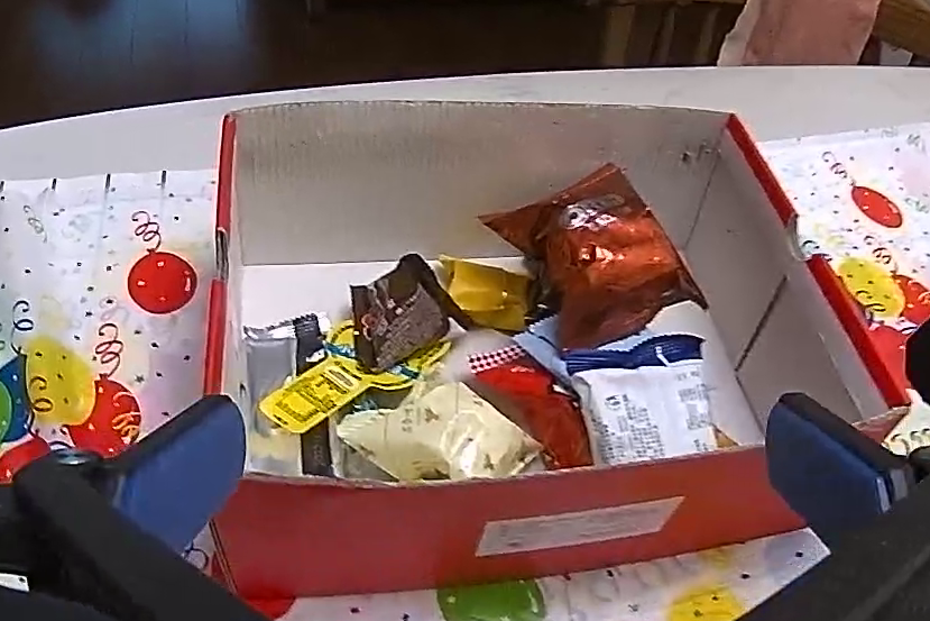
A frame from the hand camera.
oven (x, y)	not found
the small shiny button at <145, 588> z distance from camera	small shiny button not found
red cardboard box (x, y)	<517, 528>
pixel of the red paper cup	not in the image
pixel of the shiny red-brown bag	<607, 258>
